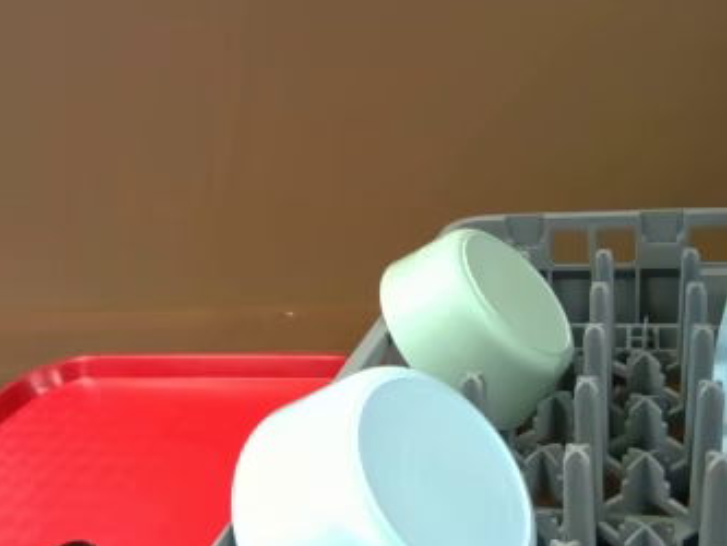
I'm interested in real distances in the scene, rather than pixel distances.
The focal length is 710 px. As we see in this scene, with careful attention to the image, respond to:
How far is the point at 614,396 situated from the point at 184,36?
450 mm

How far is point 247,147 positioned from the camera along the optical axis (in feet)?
2.103

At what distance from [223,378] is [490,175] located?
0.272 m

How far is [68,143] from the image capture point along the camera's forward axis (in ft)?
2.244

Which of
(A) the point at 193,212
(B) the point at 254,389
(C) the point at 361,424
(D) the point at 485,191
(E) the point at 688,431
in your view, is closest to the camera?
(C) the point at 361,424

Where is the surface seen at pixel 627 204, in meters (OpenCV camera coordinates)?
(0.221, -0.058, 0.574)

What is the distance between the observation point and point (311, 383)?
20.69 inches

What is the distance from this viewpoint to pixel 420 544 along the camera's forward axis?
8.72 inches

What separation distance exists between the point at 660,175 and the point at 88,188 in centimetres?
51.4

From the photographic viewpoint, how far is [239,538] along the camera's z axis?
0.235 metres

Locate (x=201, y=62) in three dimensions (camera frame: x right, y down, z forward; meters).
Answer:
(-0.132, -0.175, 0.622)

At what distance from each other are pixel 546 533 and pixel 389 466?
0.431 feet

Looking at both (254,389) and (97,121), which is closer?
(254,389)

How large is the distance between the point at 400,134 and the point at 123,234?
0.290m

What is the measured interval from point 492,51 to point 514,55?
0.017 meters

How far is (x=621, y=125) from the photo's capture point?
21.76 inches

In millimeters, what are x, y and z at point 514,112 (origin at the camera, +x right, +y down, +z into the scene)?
(123, -129, 571)

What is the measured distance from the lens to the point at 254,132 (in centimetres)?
63.4

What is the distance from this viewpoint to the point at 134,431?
0.508m

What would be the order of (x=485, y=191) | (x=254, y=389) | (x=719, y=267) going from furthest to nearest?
(x=485, y=191) > (x=254, y=389) > (x=719, y=267)

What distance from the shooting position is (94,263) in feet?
2.386

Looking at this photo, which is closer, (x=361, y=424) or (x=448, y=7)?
(x=361, y=424)

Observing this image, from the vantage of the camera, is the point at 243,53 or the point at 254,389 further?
the point at 243,53
